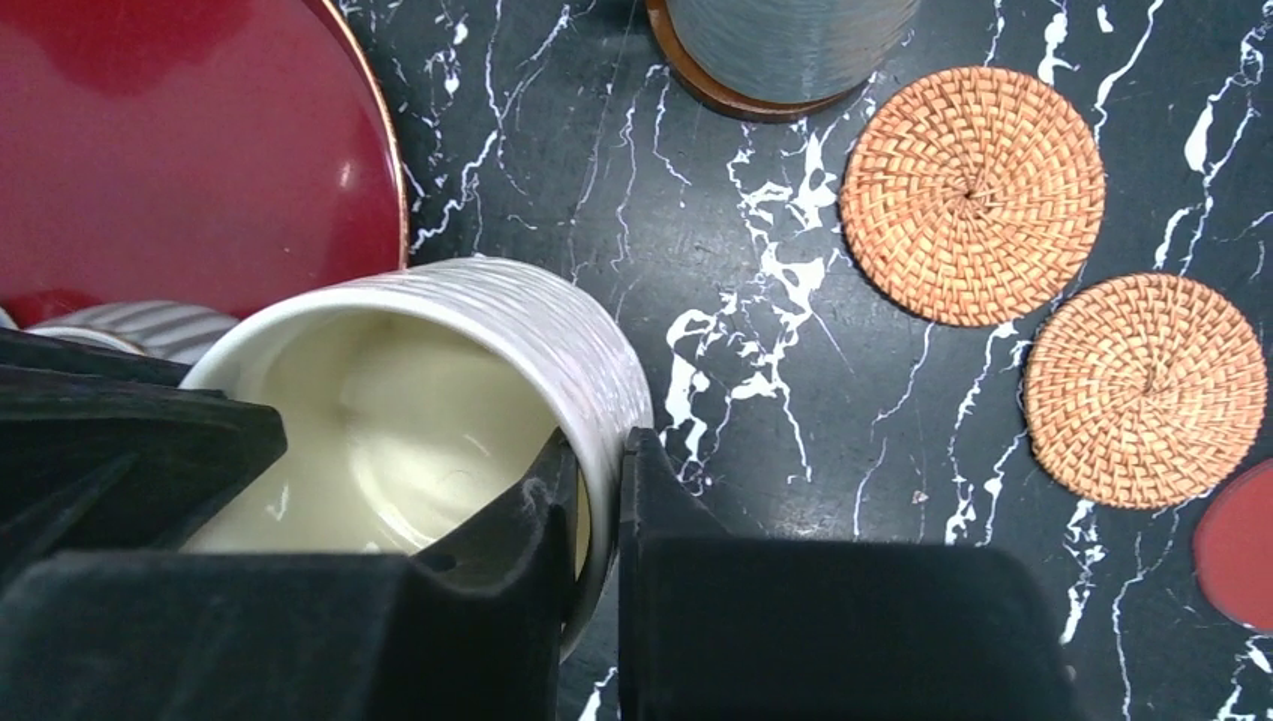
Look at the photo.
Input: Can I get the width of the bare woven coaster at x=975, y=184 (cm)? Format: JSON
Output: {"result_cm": 10.8}
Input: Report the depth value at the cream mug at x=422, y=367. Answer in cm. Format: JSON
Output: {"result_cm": 17.1}
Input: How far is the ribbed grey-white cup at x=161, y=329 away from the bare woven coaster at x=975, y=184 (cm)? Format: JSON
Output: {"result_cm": 31.6}
